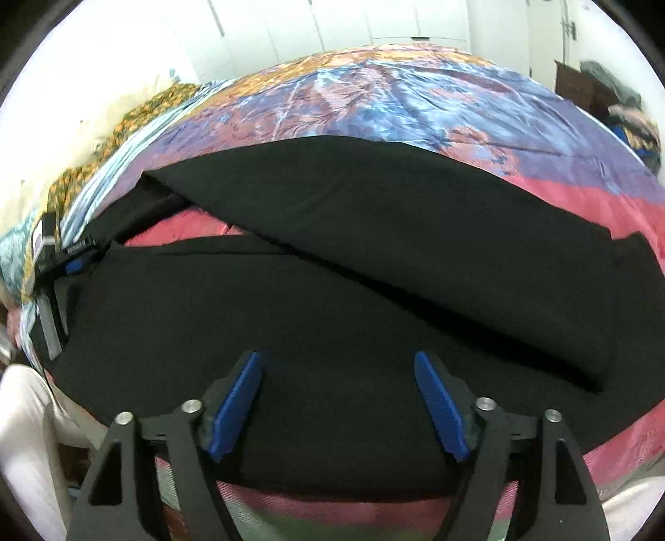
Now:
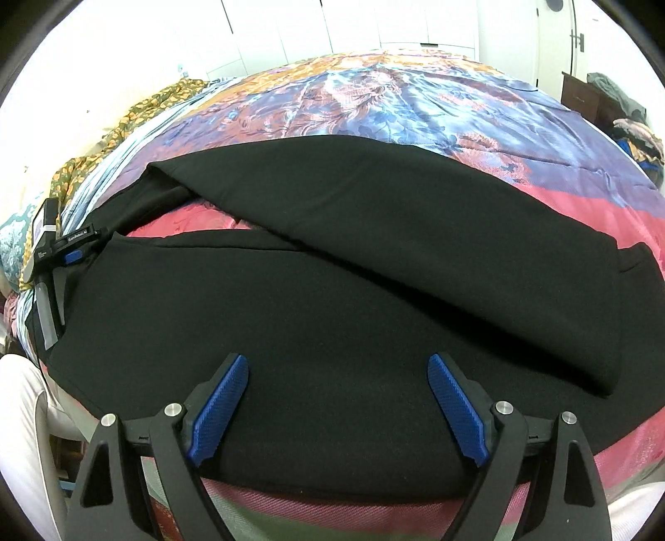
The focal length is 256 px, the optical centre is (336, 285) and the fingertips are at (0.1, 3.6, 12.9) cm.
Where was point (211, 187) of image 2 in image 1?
[204, 194]
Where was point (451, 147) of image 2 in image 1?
[440, 142]
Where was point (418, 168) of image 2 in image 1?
[406, 166]
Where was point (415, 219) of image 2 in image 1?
[399, 217]
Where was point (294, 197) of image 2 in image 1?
[283, 200]
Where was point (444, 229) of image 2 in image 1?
[429, 224]
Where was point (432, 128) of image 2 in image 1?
[421, 123]
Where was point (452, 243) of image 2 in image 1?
[436, 238]
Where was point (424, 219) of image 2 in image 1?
[409, 216]
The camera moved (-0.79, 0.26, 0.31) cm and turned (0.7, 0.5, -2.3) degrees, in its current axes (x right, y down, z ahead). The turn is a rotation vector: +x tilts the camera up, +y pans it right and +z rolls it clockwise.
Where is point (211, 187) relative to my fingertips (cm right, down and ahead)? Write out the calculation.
Match in image 1: (204, 194)
Lens distortion: too large to triangulate
Estimated depth ≈ 23.2 cm
Right of the camera ≈ -13.1 cm
Down from the camera ≈ -10.3 cm
From the fingertips = (right, down, depth) - fingertips = (-13.1, -10.3, 23.2) - (0.1, 3.6, 12.9) = (-13.2, -13.9, 10.3) cm
Would closing now pinch that exact spot? no
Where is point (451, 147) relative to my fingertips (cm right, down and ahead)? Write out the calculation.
Match in image 1: (440, 142)
Lens distortion: too large to triangulate
Estimated depth ≈ 21.1 cm
Right of the camera ≈ 11.6 cm
Down from the camera ≈ -13.9 cm
From the fingertips = (right, down, depth) - fingertips = (11.6, -13.9, 21.1) - (0.1, 3.6, 12.9) = (11.5, -17.5, 8.2) cm
Would closing now pinch that exact spot? no
